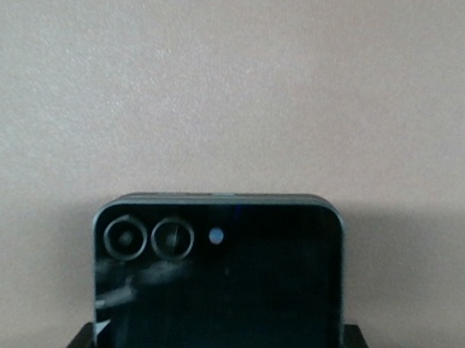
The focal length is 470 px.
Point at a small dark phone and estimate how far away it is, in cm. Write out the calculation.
Location: (219, 285)
Opposite edges: (96, 321), (341, 321)
Apparent span = 341 - 96 = 245 px
Actual span ~ 6.8 cm
Distance from the camera = focal length * actual span / apparent span = 470 * 6.8 / 245 = 13.0 cm
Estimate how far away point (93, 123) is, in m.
0.151
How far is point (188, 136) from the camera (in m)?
0.154
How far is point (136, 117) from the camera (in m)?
0.152
